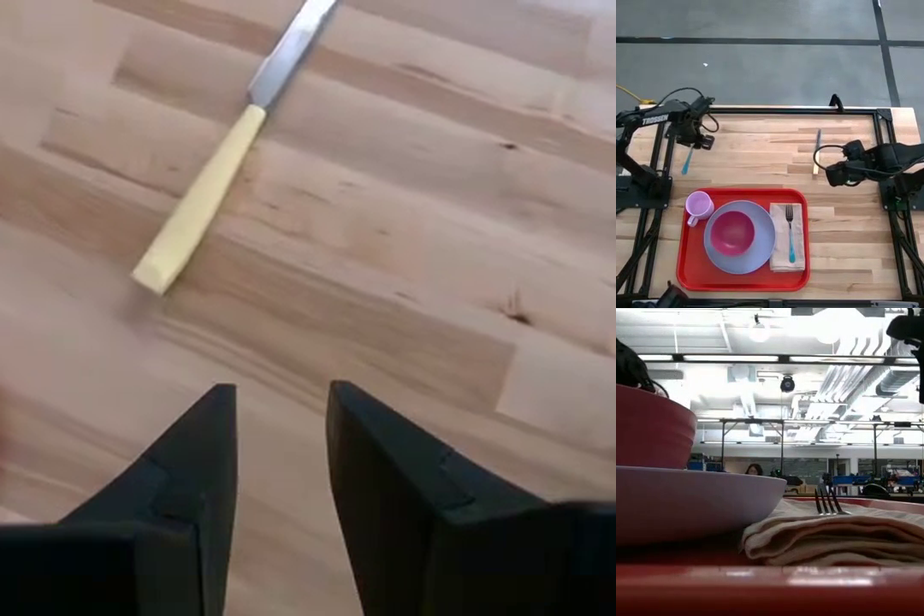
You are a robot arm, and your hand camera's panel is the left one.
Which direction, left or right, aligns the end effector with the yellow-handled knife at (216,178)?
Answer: left
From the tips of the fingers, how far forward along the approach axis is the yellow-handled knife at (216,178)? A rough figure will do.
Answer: 19 centimeters
